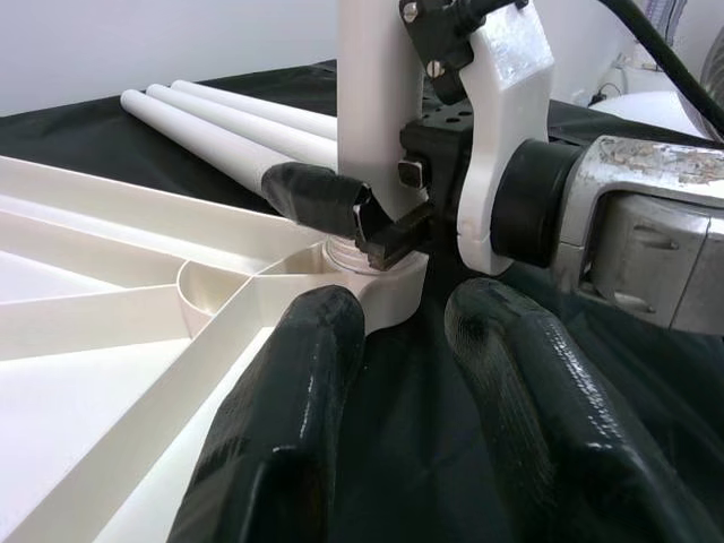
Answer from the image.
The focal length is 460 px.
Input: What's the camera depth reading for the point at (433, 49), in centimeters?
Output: 15.3cm
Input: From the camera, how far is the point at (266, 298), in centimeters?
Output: 20.9cm
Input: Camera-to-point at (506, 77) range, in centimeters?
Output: 14.6cm
